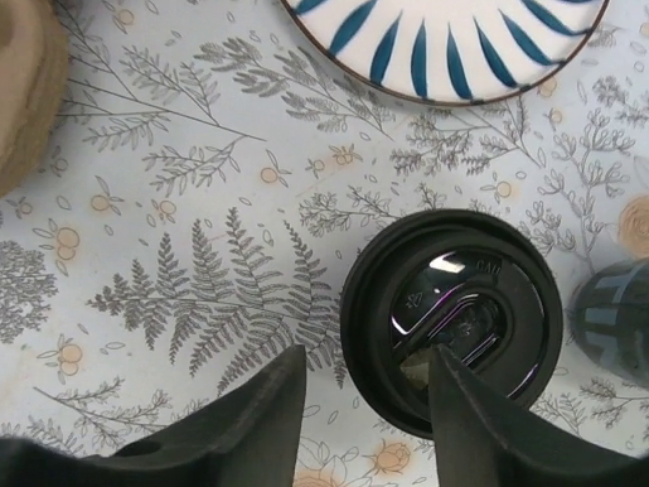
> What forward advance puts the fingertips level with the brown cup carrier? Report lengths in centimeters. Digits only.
11.5
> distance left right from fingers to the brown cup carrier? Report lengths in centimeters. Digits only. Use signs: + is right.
-13.6
